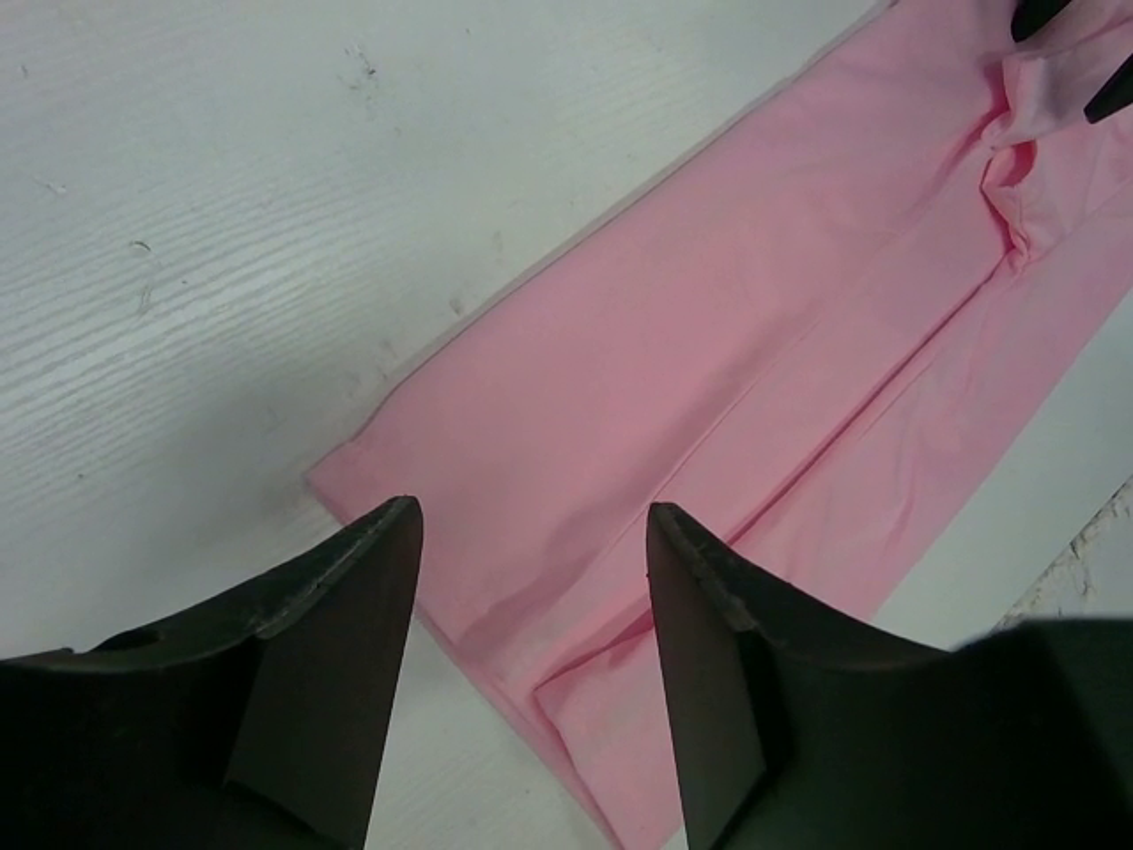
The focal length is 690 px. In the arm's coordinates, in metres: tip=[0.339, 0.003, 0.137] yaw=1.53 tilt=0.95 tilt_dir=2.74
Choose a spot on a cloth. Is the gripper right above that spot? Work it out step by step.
Cloth: at (808, 340)
Going straight down, the gripper lands at: (401, 476)
Error right in the image: about 0.196 m
Error up in the image: about 0.060 m
Image right, in the arm's axes = (cos(yaw), sin(yaw)) = (cos(1.53), sin(1.53)) = (0.041, 0.999)
Image up, in the arm's axes = (-sin(yaw), cos(yaw)) = (-0.999, 0.041)
Move = error right * image right + error up * image up = 0.196 * (0.041, 0.999) + 0.060 * (-0.999, 0.041) = (-0.052, 0.198) m
New position = tip + move = (0.339, 0.003) + (-0.052, 0.198) = (0.287, 0.201) m
Distance to move = sqrt((-0.052)^2 + 0.198^2) = 0.205 m
Lined up (within 0.02 m)? 0.205 >= 0.02, so no
